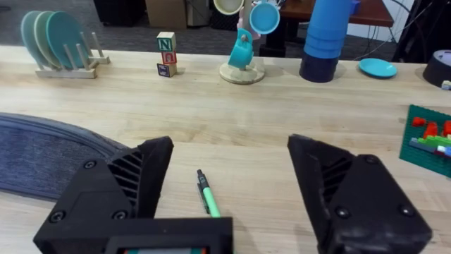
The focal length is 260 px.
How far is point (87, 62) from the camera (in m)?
0.570
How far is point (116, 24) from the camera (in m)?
3.252
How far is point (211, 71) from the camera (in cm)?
58.0
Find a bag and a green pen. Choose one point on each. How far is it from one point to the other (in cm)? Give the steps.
Bag: pixel (48, 156), depth ≈ 29.9 cm
Green pen: pixel (206, 195), depth ≈ 32.2 cm
Offset across the image ≈ 18.9 cm
Depth offset = 32.2 - 29.9 = 2.3 cm
Straight-line distance = sqrt(offset across the image^2 + depth offset^2) = sqrt(18.9^2 + 2.3^2) = 19.0 cm
